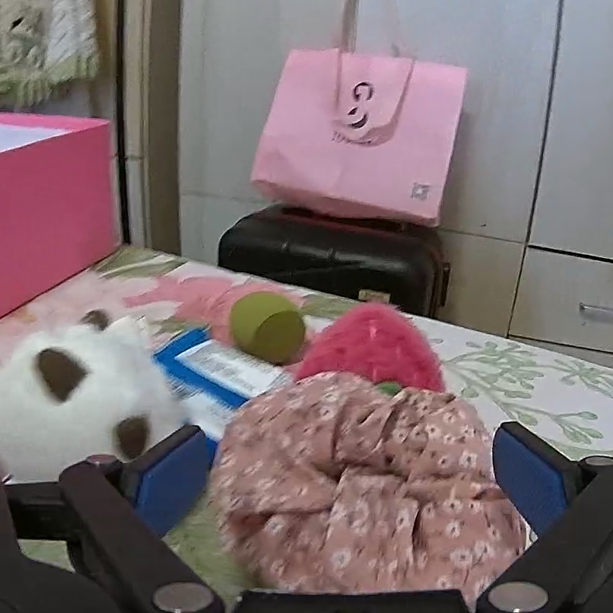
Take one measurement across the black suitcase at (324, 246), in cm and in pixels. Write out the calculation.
True size ≈ 35.8 cm
Endpoints: (232, 225), (448, 276)
Apparent size = √((448 - 232)² + (276 - 225)²) = 222 px
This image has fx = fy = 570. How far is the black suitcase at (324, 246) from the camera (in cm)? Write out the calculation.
Distance from the camera = focal length · true size / apparent size = 570 · 35.8 / 222 = 91.9 cm
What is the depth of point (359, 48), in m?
0.911
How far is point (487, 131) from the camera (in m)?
0.919
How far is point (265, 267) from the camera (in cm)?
88.0
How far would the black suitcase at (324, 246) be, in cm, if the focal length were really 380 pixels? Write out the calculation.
Distance from the camera = focal length · true size / apparent size = 380 · 35.8 / 222 = 61.3 cm
